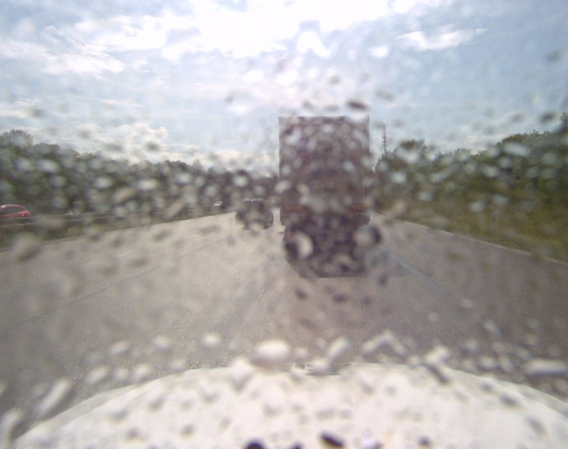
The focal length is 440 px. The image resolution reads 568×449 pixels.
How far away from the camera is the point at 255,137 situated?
477 inches

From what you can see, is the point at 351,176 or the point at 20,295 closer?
the point at 20,295

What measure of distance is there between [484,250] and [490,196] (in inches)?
924

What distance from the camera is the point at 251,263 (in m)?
10.7

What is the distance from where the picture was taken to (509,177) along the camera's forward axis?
33099 mm

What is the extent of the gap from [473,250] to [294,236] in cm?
522

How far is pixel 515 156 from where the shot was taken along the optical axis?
33266 millimetres

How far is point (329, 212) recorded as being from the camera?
40.4ft

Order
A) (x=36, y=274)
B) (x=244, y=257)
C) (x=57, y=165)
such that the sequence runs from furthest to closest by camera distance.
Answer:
1. (x=57, y=165)
2. (x=244, y=257)
3. (x=36, y=274)

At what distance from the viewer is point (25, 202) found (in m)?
61.5

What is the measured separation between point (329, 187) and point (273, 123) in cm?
236

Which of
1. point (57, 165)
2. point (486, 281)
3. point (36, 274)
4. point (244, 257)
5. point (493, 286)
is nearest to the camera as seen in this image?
point (493, 286)

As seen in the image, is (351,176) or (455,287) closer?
(455,287)

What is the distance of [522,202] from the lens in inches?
1097

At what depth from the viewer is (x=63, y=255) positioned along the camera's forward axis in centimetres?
1306

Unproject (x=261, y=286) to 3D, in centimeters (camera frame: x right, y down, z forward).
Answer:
(-37, 105, 784)

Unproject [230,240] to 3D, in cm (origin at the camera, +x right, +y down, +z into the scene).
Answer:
(-193, 55, 1652)

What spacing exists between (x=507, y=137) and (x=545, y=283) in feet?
102

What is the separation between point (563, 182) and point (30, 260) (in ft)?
82.1

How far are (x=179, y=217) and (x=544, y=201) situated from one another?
25.5 metres

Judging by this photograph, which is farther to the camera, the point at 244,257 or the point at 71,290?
the point at 244,257

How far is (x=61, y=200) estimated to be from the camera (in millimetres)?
78912

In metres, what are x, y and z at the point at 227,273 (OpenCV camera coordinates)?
(-1.12, 0.97, 9.16)
